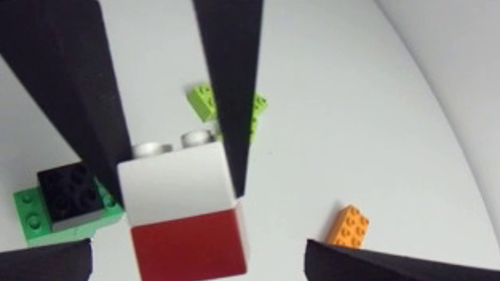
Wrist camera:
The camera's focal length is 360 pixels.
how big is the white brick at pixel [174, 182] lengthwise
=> Somewhere around 31 millimeters.
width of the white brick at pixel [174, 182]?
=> Around 18 millimeters, I'd say.
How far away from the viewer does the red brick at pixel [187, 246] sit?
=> I'd estimate 101 millimeters.
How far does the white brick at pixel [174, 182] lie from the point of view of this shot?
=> The camera is 102 millimeters from the white brick at pixel [174, 182].
